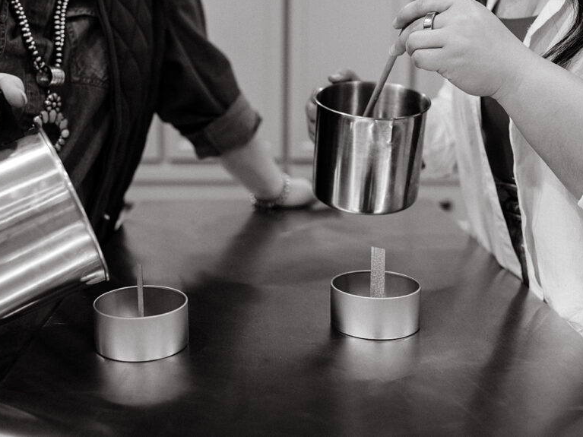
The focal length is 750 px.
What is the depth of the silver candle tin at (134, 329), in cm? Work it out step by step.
Edges: (94, 323), (188, 323)
Physical size ≈ 8.1 cm
Size in pixels = 188 - 94 = 94 px
Distance from the camera = focal length · physical size / size in pixels = 750 · 8.1 / 94 = 64.6 cm
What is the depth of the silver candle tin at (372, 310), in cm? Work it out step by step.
Edges: (329, 304), (420, 304)
Physical size ≈ 8.2 cm
Size in pixels = 420 - 329 = 91 px
Distance from the camera = focal length · physical size / size in pixels = 750 · 8.2 / 91 = 67.6 cm
